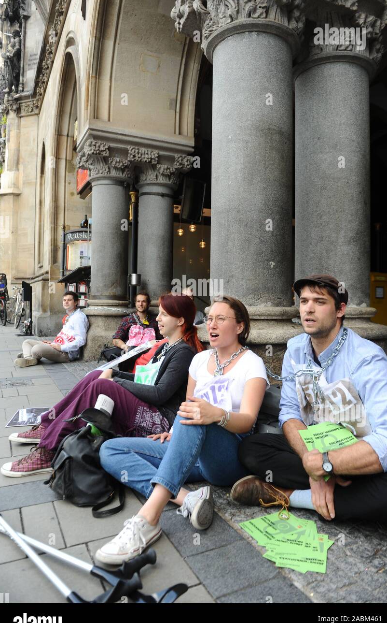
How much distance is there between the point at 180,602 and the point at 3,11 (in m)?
35.1

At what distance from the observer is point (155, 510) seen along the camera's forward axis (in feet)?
6.75

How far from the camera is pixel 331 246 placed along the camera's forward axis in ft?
13.3

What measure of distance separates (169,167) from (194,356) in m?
6.42

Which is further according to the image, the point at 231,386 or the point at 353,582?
the point at 231,386

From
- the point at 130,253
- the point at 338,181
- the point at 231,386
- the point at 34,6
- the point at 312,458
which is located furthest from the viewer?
the point at 34,6

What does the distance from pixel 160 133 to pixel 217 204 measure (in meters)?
5.26

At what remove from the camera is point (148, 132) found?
8.27 m

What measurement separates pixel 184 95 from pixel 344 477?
323 inches

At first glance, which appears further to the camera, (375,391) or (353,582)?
(375,391)

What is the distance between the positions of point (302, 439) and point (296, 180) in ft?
9.70

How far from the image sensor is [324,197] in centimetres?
406

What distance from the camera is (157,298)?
8.70 meters

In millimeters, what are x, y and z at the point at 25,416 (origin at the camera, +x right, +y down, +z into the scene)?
(-1649, 1032, 4182)

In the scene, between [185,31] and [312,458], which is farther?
[185,31]

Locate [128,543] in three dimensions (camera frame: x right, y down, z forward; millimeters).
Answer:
(-293, 1043, 1921)

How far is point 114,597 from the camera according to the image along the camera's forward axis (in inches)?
59.9

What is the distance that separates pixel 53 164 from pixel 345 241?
12.9 metres

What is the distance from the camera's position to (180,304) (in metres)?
3.16

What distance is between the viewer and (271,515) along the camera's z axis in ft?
7.53

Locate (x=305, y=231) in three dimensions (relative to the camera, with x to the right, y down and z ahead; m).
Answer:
(1.11, -0.79, 4.18)

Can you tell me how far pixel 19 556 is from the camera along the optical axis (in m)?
1.96

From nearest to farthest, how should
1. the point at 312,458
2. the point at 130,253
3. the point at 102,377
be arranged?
1. the point at 312,458
2. the point at 102,377
3. the point at 130,253
